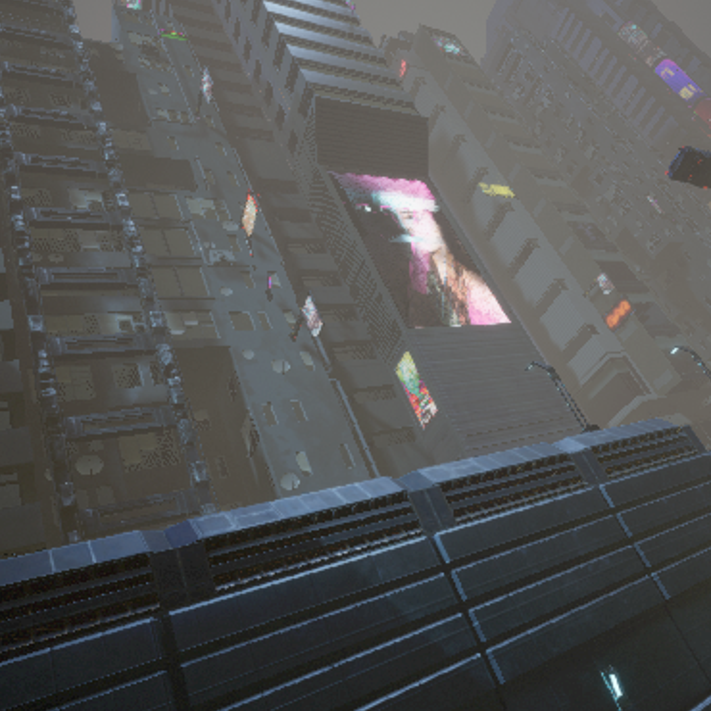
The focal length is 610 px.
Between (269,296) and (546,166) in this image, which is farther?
(546,166)

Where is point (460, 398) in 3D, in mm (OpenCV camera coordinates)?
(5933, 2417, 33499)

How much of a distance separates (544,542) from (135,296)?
24815 mm

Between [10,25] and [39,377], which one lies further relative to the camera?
[10,25]

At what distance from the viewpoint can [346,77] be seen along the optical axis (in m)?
47.1

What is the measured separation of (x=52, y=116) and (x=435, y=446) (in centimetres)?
2756

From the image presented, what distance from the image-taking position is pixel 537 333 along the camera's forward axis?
210 ft

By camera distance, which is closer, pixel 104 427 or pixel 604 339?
pixel 104 427

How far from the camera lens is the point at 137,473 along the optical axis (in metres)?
28.5

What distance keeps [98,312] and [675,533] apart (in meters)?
27.0

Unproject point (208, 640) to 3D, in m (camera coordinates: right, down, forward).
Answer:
(-2.60, 5.22, 11.50)

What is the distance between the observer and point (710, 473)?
19135 mm

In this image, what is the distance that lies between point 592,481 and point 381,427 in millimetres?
17545

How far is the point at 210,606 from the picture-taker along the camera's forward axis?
11909mm

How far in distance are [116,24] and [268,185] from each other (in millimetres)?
17050

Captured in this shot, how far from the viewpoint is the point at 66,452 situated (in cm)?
2672

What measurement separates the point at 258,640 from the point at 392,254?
49.0m

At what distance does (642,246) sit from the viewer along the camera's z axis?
232 feet

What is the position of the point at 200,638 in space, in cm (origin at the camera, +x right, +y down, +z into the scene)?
(-273, 517, 1149)

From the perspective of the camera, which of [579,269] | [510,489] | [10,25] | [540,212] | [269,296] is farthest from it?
[540,212]

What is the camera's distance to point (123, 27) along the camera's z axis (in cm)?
4880

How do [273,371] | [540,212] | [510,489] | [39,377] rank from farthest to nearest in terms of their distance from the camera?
[540,212] → [273,371] → [39,377] → [510,489]

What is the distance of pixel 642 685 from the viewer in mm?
13613
